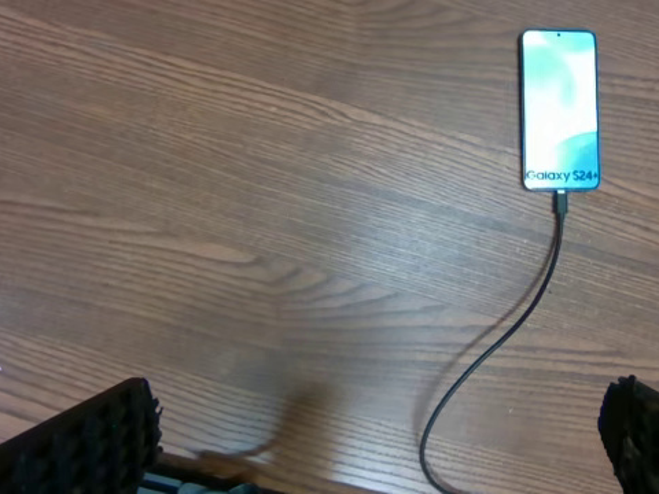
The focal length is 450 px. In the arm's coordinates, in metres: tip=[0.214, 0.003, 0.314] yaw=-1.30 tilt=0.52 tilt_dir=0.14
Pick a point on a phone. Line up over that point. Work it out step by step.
Phone: pixel (558, 50)
Going straight down, the gripper lands at: (343, 304)
Gap right in the image ≈ 0.202 m
Gap up in the image ≈ 0.247 m
Image right, in the arm's axes = (cos(yaw), sin(yaw)) = (cos(-1.30), sin(-1.30)) = (0.267, -0.964)
Image up, in the arm's axes = (-sin(yaw), cos(yaw)) = (0.964, 0.267)
Move = gap right × image right + gap up × image up = 0.202 × (0.267, -0.964) + 0.247 × (0.964, 0.267) = (0.292, -0.129) m
Goal = tip + move = (0.214, 0.003) + (0.292, -0.129) = (0.506, -0.126) m
Length of the move = √(0.292² + (-0.129)²) = 0.319 m
Already lined up (within 0.02 m)? 0.319 ≥ 0.02, so no
